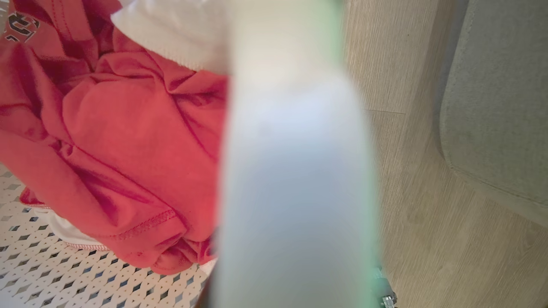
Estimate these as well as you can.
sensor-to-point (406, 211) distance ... 387 millimeters
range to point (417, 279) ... 409 millimeters
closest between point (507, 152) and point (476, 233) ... point (507, 152)
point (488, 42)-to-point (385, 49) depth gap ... 152 millimeters
